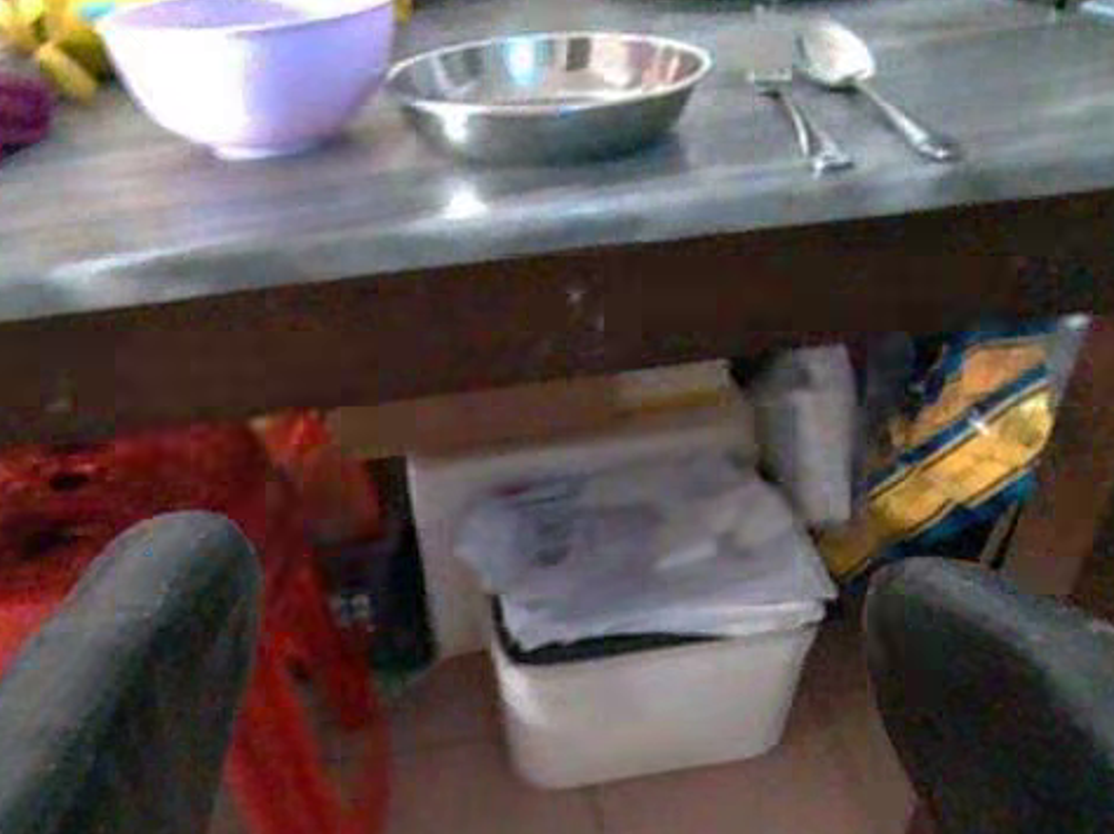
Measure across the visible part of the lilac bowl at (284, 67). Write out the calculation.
Real span ≈ 12.6 cm
Endpoints: (128, 87), (389, 54)
Span in pixels = √((389 - 128)² + (87 - 54)²) = 263 px
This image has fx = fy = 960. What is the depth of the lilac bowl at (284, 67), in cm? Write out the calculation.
Depth = focal length × real span / span in pixels = 960 × 12.6 / 263 = 46.0 cm
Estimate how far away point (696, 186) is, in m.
0.41
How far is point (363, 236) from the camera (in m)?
0.40
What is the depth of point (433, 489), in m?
1.02
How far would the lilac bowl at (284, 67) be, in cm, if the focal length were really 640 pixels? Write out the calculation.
Depth = focal length × real span / span in pixels = 640 × 12.6 / 263 = 30.7 cm
